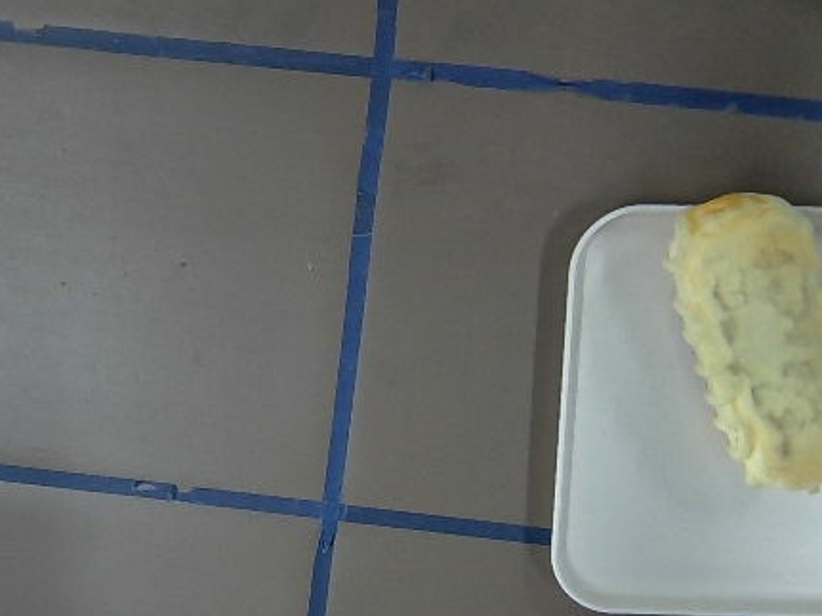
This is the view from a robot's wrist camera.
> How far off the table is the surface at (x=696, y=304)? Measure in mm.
40
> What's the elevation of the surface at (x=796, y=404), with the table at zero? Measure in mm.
42
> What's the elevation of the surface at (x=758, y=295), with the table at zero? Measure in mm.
45
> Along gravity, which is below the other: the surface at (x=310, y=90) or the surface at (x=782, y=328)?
surface at (x=310, y=90)
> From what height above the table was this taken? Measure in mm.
468
